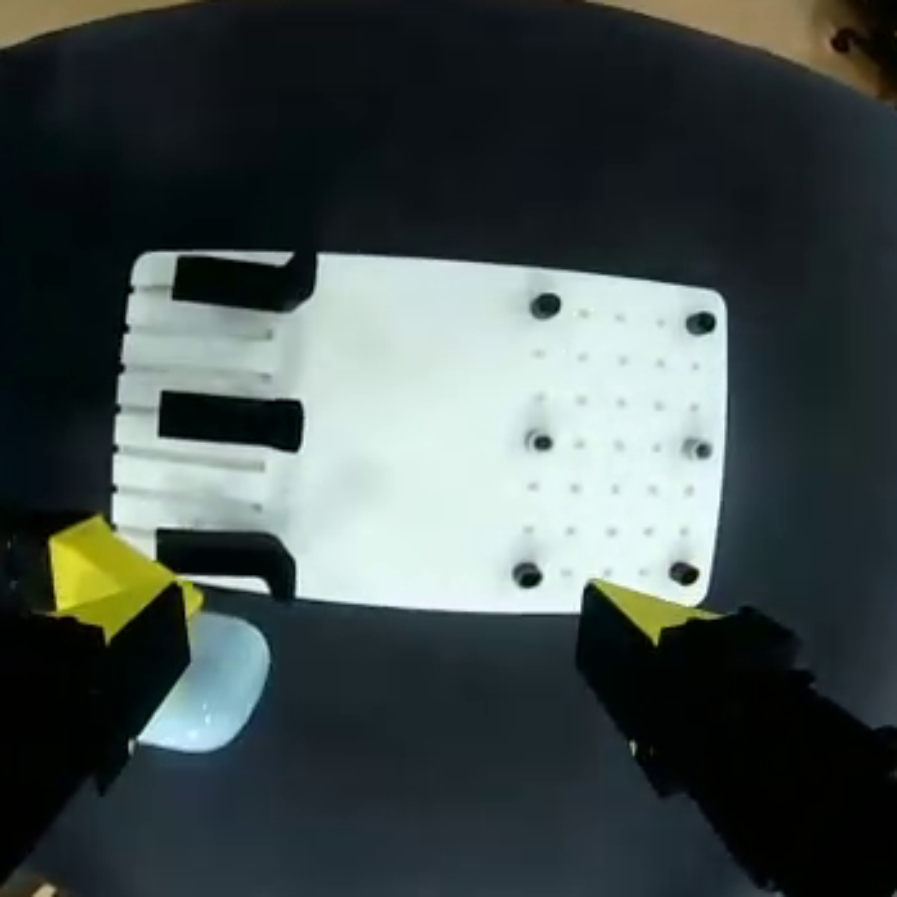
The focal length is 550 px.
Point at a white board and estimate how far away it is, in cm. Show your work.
Pixel: (420, 492)
Endpoints: (408, 608), (431, 262)
Apparent size = √((431 - 408)² + (608 - 262)²) = 347 px
Physical size ≈ 15.8 cm
Depth = focal length × physical size / apparent size = 550 × 15.8 / 347 = 25.0 cm
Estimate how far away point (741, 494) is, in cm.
23.9
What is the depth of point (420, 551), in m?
0.236
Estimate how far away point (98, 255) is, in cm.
25.0
